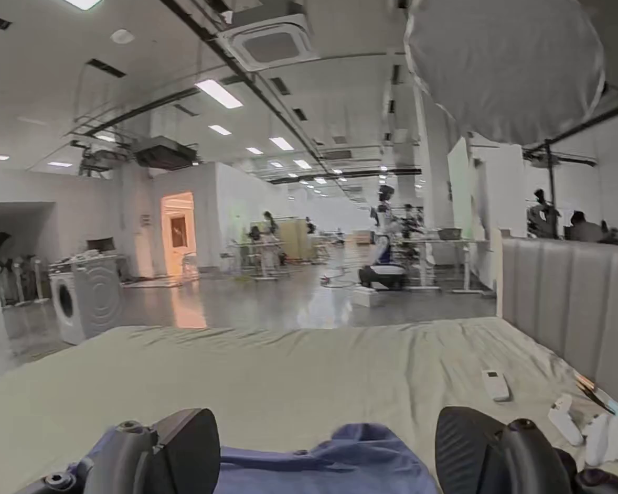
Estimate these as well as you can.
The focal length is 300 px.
Query: what depth is the surface at column 573, row 248 at
Result: ~0.610 metres
Query: what depth is the surface at column 333, row 317 at
Result: ~3.076 metres
Query: what depth is the surface at column 471, row 96 at
Result: ~1.085 metres
Query: what depth is the surface at column 360, row 176 at
Result: ~8.042 metres
Query: what depth is the surface at column 487, row 128 at
Result: ~1.148 metres
Query: what depth is the surface at column 98, row 439 at
Result: ~0.454 metres
Query: How far is the surface at column 333, row 317 away from the surface at column 471, row 96?
Result: ~2.489 metres
Query: Estimate depth: the surface at column 77, row 161.
Result: ~6.351 metres
